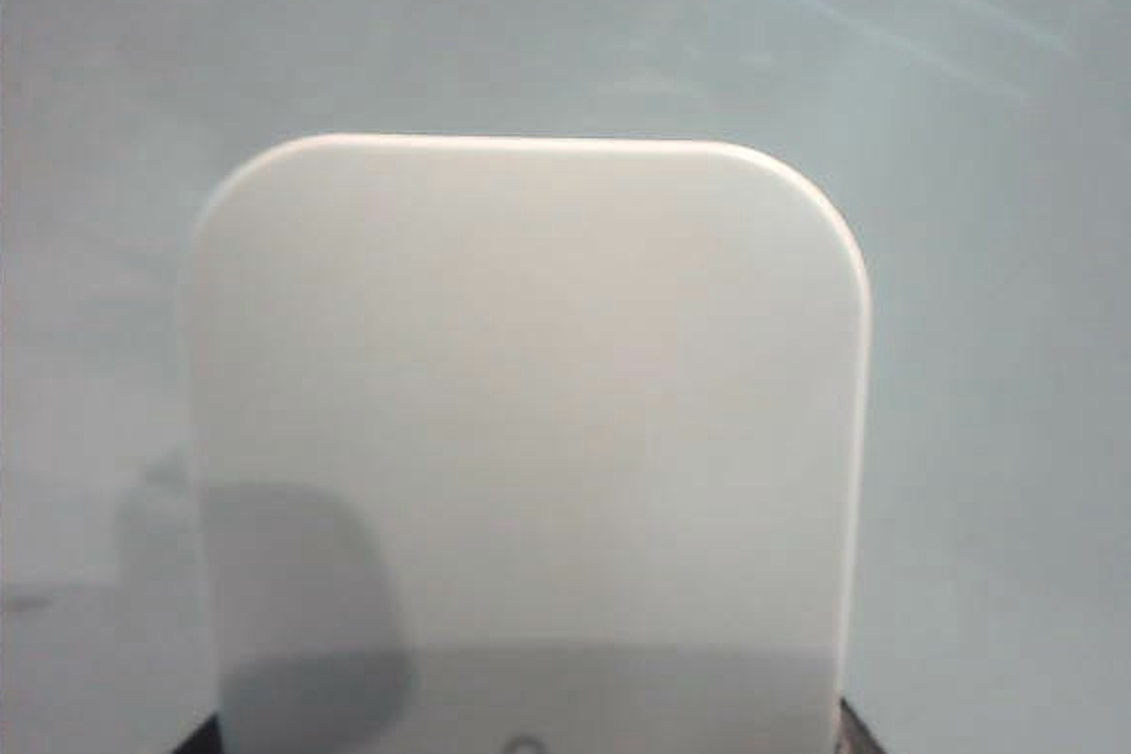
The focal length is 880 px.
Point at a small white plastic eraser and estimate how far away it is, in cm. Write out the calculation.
Location: (529, 392)
Edge pixels: (199, 490), (857, 490)
Size in the image = 857 - 199 = 658 px
True size ≈ 5.9 cm
Depth = focal length × true size / size in the image = 880 × 5.9 / 658 = 7.9 cm
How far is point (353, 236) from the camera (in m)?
0.07
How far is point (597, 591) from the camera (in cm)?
8.3
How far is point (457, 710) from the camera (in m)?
0.08
